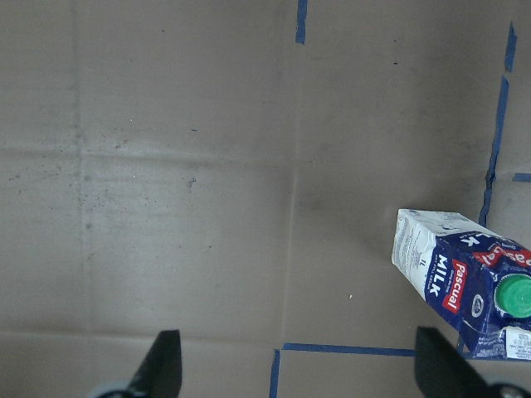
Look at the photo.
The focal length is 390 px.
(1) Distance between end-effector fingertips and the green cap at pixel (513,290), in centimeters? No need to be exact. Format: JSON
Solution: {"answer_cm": 21}
